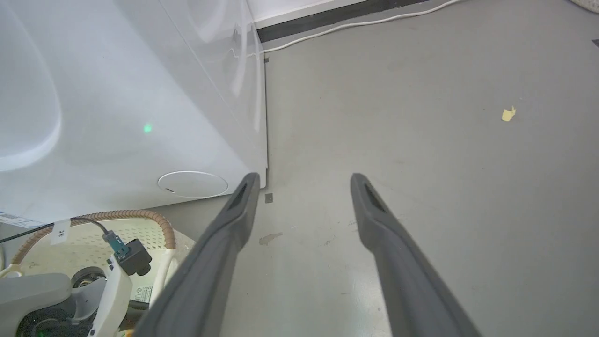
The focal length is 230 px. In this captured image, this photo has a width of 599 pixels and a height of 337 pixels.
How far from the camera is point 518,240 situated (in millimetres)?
343

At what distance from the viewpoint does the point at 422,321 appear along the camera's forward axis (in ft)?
0.173

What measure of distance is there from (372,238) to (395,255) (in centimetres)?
1.4

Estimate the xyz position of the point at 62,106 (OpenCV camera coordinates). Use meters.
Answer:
(-0.244, -0.062, 0.227)

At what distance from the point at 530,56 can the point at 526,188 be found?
35.1cm

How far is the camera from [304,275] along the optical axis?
1.274ft

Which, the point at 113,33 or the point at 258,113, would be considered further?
the point at 258,113

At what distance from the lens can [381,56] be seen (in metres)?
0.597

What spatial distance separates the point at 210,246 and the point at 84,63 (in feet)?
0.749

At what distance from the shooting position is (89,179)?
35.2cm

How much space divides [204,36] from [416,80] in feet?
1.556

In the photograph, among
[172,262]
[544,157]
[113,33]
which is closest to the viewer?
[113,33]

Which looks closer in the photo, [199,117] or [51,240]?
[199,117]

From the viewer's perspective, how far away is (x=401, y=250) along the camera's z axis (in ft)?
0.231

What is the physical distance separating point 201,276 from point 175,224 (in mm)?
483

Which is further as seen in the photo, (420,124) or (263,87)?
(263,87)

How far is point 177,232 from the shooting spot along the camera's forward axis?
0.321 m

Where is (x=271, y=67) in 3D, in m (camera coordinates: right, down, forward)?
(-0.078, -0.294, 0.674)

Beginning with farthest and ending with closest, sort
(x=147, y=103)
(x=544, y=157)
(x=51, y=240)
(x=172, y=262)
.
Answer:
(x=544, y=157) → (x=51, y=240) → (x=172, y=262) → (x=147, y=103)

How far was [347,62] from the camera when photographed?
613mm

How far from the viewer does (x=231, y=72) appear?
1.227 ft

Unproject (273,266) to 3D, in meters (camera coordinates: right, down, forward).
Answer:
(-0.043, 0.178, 0.406)

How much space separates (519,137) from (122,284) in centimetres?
65.2
